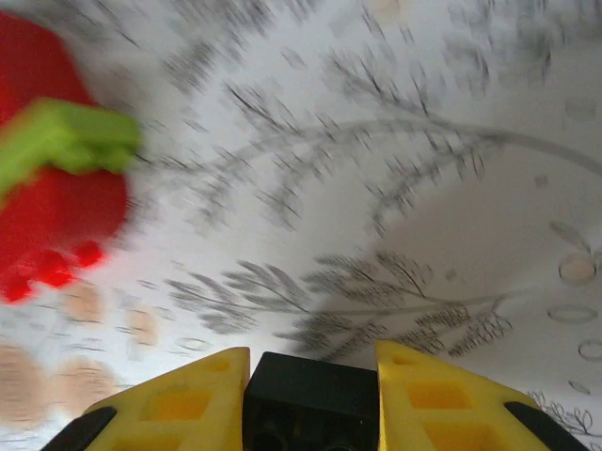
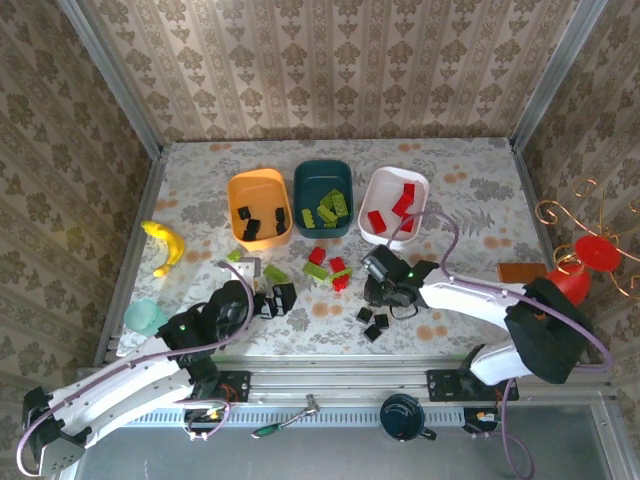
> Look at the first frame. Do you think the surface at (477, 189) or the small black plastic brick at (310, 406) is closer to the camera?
The small black plastic brick at (310, 406)
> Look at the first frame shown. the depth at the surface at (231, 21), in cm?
11.1 centimetres
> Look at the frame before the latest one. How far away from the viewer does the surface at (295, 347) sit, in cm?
12.0 centimetres
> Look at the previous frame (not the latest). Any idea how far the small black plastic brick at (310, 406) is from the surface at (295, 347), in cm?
4.6 centimetres
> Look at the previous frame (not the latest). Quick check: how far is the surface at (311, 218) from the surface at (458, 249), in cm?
4.3 centimetres
